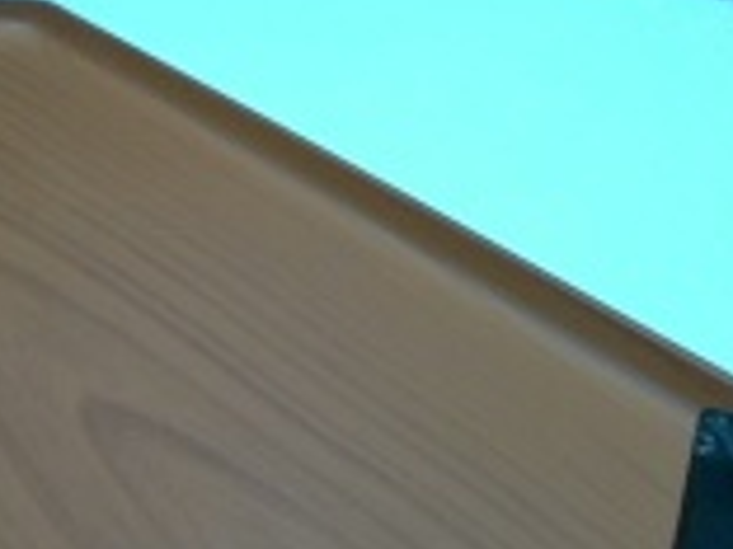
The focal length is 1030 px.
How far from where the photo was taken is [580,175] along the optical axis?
0.362 meters

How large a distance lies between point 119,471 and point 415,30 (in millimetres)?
270

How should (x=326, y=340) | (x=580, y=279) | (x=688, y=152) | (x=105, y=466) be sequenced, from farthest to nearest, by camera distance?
(x=688, y=152)
(x=580, y=279)
(x=326, y=340)
(x=105, y=466)

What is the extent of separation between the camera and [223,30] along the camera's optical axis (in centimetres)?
44.1

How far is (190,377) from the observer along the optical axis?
0.861ft

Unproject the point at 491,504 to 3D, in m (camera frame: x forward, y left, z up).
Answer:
(0.239, -0.027, -0.052)

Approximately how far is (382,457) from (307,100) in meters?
0.185

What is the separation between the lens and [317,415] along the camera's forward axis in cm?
25.6

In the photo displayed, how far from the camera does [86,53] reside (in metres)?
0.406

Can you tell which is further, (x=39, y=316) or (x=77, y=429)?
(x=39, y=316)

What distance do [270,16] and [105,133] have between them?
12.2cm

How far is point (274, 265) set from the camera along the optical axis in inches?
12.01

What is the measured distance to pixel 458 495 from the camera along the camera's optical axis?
24.0cm

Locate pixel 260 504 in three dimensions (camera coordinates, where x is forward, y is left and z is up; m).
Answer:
(0.231, 0.024, -0.053)

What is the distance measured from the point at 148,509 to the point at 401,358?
0.082 m

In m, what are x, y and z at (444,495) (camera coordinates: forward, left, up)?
(0.239, -0.017, -0.051)

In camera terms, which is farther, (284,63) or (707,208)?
(284,63)

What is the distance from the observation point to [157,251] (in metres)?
0.306

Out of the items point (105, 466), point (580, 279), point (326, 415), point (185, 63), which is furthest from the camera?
point (185, 63)

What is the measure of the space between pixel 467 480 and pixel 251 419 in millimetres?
53

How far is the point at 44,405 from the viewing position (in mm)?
249

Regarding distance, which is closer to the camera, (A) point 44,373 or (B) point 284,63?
(A) point 44,373

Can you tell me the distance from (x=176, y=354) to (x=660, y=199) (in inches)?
6.67
